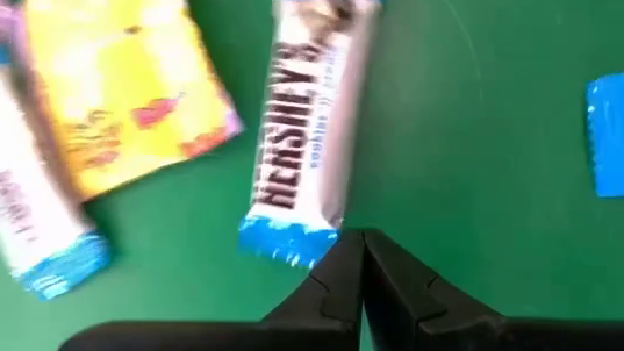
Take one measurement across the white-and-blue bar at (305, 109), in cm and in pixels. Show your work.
Actual size ≈ 3.1 cm
Edges: (265, 102), (357, 120)
Apparent size = √((357 - 265)² + (120 - 102)²) = 94 px
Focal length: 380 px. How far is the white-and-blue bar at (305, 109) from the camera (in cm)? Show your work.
Distance = focal length × actual size / apparent size = 380 × 3.1 / 94 = 12.5 cm
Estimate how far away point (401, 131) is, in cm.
12.6
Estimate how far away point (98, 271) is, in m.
0.143
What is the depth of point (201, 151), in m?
0.133
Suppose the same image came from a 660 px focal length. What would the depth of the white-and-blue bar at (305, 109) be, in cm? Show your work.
Distance = focal length × actual size / apparent size = 660 × 3.1 / 94 = 21.8 cm
